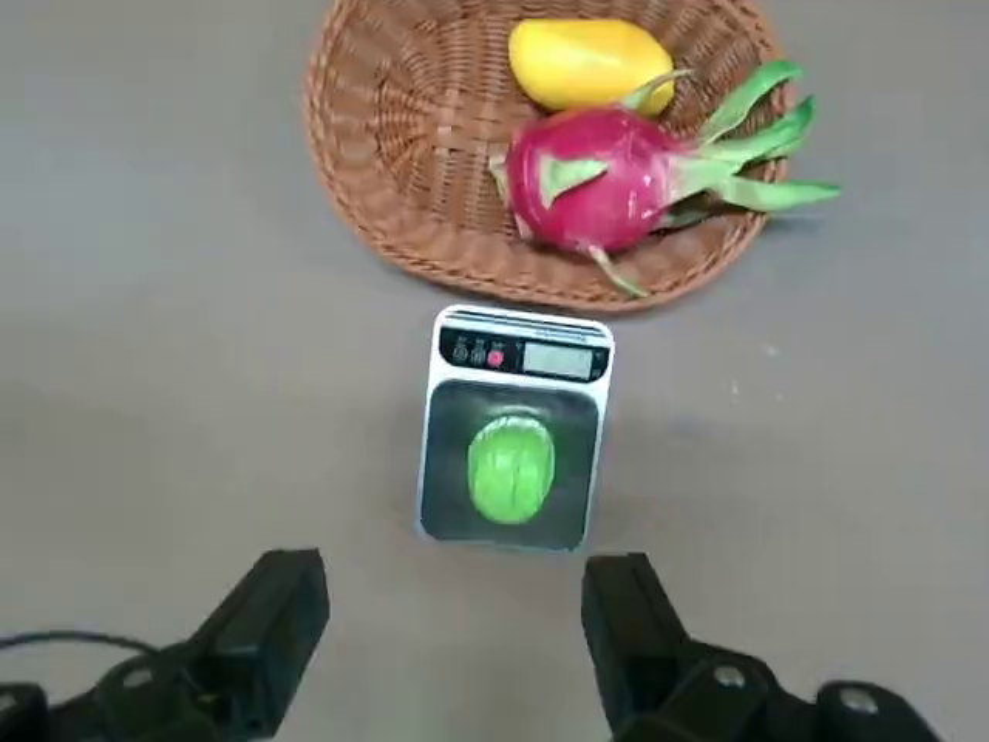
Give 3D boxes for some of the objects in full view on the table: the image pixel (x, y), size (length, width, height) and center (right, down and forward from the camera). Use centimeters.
1. digital scale: [515, 407], [19.6, 14.5, 10.3], [1.2, 5.5, 46.4] cm

